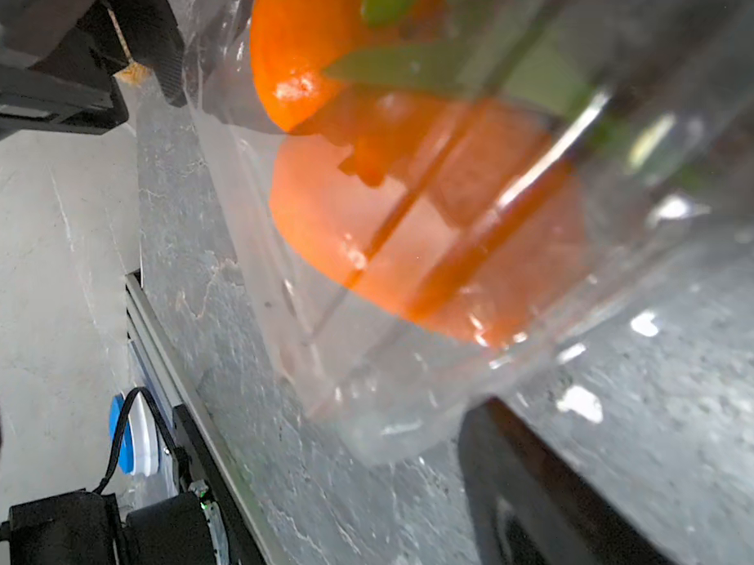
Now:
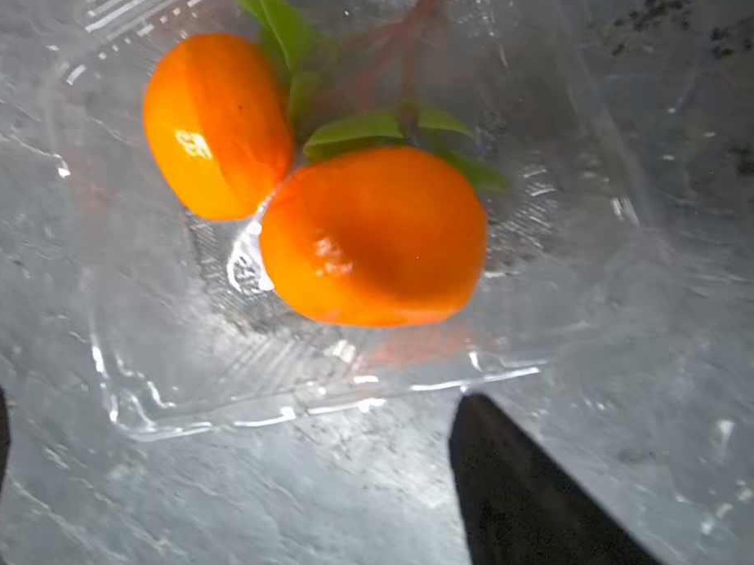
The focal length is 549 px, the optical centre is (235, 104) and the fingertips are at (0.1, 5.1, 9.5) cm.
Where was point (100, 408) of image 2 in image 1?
[366, 482]
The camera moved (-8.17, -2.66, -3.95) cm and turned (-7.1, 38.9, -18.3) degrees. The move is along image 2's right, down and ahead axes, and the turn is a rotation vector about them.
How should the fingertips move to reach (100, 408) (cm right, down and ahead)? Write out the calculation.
In image 1: (366, 482)
Lens distortion: small
With the camera's turn undone = (366, 482) rotated by (7.1, -38.9, 18.3) degrees = (-148, 395)
Disparity in x = -148 - 100 = -248 px
Pixels from centre = -148 - 235 = -383 px
Depth = (focal length × move right - pixels from centre × move ahead) / disparity = (549 × (-8.17) - (-383) × (-3.95)) / (-248) = (-4485.33 - 1512.85) / (-248) = -5998.18 / (-248) = 24.2 cm
Right of the camera ≈ -5.9 cm
Down from the camera ≈ 12.5 cm
Offset = (right, down, depth) - fingertips = (-5.9, 12.5, 24.2) - (0.1, 5.1, 9.5) = (-6.0, 7.4, 14.7) cm
If I closed now, would that point be between the fingertips? no
